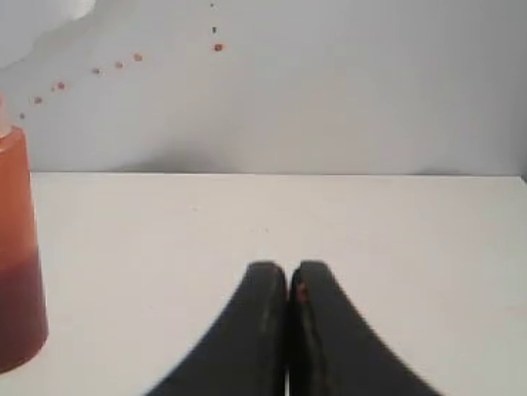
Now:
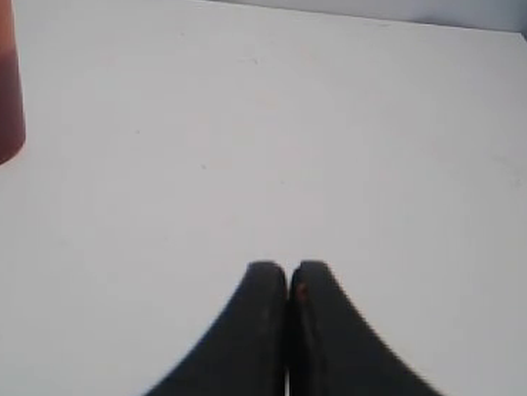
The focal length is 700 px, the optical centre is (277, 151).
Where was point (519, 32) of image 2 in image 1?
[518, 175]
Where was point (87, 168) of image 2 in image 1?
[108, 359]
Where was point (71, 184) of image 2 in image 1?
[93, 377]
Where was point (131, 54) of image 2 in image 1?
[147, 236]
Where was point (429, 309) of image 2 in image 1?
out of view
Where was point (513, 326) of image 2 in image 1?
out of view
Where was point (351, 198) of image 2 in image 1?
hidden
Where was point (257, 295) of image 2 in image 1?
on the gripper
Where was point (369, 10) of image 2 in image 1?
[370, 169]
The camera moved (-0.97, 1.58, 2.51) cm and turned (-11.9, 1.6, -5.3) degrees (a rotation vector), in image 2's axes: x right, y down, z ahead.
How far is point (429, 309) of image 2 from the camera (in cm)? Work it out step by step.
Same point in image 1: out of view, so can't triangulate
Estimated depth ~ 37.6 cm
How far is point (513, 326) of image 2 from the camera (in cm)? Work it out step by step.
Same point in image 1: out of view, so can't triangulate
Estimated depth ~ 37.2 cm
